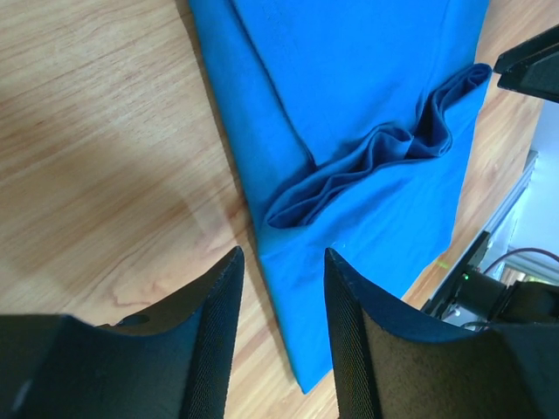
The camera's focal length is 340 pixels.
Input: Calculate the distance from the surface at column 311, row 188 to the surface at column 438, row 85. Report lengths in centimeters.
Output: Approx. 13 centimeters.
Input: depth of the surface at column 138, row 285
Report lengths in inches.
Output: Approx. 6 inches.
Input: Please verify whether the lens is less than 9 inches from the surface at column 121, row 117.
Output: Yes.
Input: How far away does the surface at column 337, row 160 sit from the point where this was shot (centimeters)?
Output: Approx. 19 centimeters.
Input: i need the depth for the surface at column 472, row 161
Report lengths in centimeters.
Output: Approx. 39 centimeters.
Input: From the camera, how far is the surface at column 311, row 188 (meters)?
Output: Approx. 0.18 meters.
